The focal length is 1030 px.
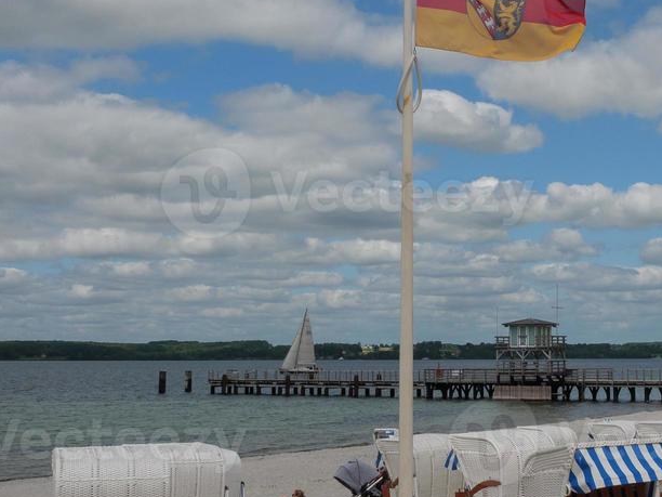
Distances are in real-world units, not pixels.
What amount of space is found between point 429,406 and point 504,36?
6952 cm

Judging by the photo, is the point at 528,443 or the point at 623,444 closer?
the point at 623,444

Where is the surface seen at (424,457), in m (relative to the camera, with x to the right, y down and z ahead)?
(1.35, 2.98, 14.77)

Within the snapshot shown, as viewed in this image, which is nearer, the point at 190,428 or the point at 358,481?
the point at 358,481

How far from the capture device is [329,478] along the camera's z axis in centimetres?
2895

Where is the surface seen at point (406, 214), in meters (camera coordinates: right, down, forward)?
(0.58, -0.26, 7.95)

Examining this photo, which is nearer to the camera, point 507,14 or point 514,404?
point 507,14

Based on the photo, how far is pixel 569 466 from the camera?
8.83 m

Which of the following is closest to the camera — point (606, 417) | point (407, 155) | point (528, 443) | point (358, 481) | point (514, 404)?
point (407, 155)

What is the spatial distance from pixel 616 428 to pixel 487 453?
10.6 ft

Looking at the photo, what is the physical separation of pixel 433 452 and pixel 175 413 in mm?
59353

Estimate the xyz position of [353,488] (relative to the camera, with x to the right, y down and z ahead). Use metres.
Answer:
(0.41, 4.10, 17.89)

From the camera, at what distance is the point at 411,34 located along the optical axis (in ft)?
26.3

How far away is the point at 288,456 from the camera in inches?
1468

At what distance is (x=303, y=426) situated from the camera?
58.8 metres

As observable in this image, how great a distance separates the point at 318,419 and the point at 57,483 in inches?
2173

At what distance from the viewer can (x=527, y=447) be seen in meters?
12.7

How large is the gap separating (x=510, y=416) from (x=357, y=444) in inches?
835

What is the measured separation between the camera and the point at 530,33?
8.32m

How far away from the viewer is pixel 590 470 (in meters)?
8.82

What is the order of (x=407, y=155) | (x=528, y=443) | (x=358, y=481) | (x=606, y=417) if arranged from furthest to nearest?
(x=606, y=417)
(x=358, y=481)
(x=528, y=443)
(x=407, y=155)

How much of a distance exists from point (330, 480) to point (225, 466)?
15013mm

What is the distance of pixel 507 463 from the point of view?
12.1 meters
